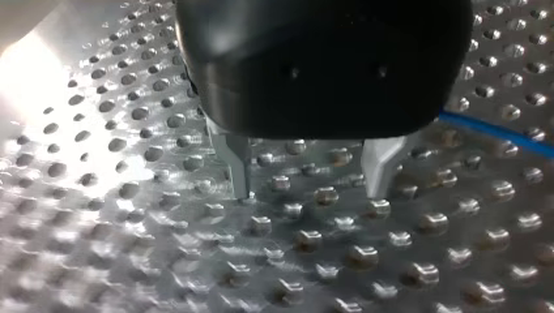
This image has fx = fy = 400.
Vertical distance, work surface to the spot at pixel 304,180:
0 cm
